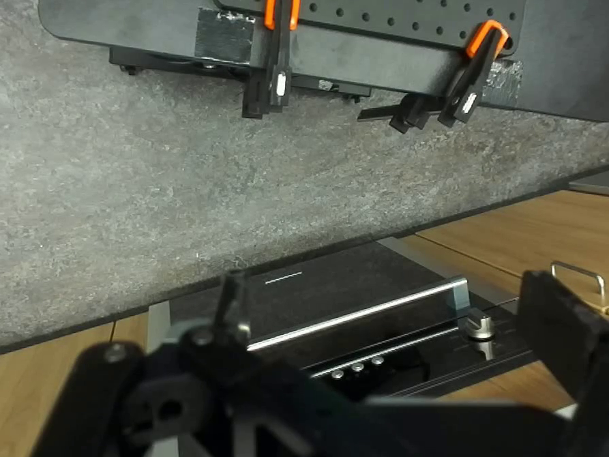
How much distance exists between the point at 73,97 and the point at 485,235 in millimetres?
1014

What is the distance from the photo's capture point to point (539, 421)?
93mm

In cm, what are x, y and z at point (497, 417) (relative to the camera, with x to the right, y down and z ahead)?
(3.6, 3.5, 9.4)

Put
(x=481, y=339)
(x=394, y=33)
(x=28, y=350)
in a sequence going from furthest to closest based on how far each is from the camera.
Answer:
1. (x=28, y=350)
2. (x=481, y=339)
3. (x=394, y=33)

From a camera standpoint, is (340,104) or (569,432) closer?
(569,432)

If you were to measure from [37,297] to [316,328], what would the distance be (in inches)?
32.72

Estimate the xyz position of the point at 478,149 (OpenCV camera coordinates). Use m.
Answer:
(0.483, -0.220, 1.413)

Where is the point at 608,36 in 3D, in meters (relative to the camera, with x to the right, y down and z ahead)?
(0.348, -0.221, 0.587)

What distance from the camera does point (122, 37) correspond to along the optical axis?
1.366 feet

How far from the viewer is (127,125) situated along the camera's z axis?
3.899 ft

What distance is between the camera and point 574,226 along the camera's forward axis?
3.621 feet

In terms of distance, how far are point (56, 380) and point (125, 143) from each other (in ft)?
1.833

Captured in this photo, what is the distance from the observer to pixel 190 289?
1318mm

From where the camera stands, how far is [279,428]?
84mm

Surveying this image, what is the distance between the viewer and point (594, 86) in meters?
0.593

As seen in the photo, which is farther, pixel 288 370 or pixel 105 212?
pixel 105 212

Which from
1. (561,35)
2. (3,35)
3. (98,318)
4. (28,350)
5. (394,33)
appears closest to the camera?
(394,33)

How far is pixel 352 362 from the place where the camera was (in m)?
0.749

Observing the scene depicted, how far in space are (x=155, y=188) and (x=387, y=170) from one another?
614 mm

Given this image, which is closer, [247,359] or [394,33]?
[247,359]

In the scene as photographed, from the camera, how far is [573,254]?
967 millimetres

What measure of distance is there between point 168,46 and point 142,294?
97.6 cm

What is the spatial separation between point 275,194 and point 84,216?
48.0 cm
